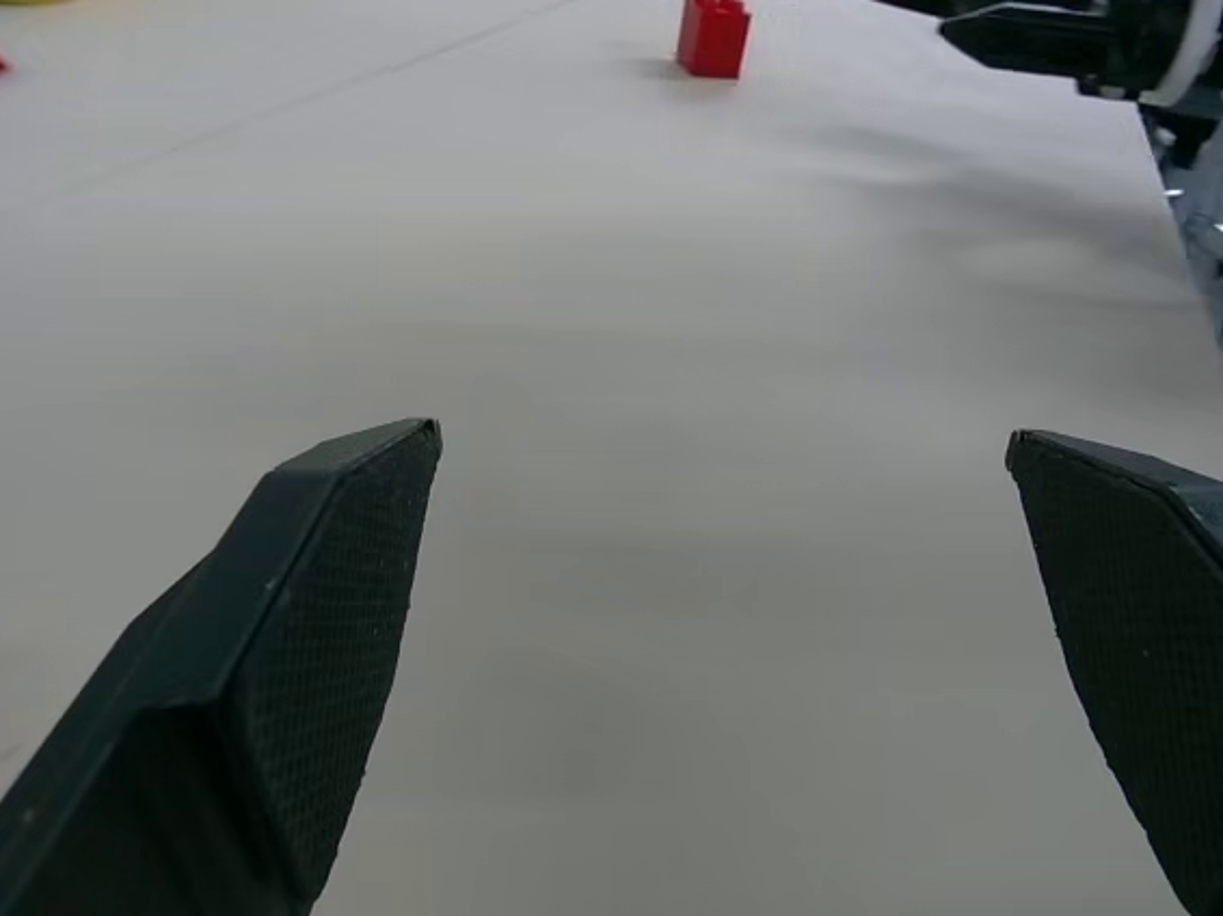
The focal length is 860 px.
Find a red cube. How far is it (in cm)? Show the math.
Position in the image: (714, 31)
Opposite edges: (682, 31), (744, 39)
Apparent size = sqrt((744 - 682)^2 + (39 - 31)^2) = 63 px
Physical size ≈ 3.6 cm
Depth = focal length * physical size / apparent size = 860 * 3.6 / 63 = 49.1 cm
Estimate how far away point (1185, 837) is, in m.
0.069
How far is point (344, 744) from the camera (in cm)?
7.2
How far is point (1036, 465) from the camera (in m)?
0.098
